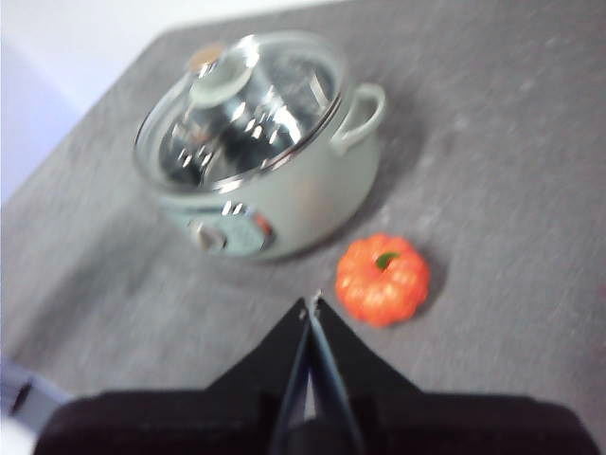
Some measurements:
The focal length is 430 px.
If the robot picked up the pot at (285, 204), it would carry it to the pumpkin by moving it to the right in the frame.
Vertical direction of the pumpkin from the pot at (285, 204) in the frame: down
